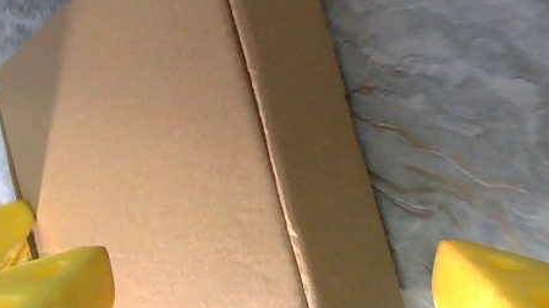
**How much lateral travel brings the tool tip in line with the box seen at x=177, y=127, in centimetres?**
3.0 cm left

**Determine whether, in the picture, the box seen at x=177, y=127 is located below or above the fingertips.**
Above

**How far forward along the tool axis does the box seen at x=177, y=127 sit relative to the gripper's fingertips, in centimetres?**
About 6.5 cm

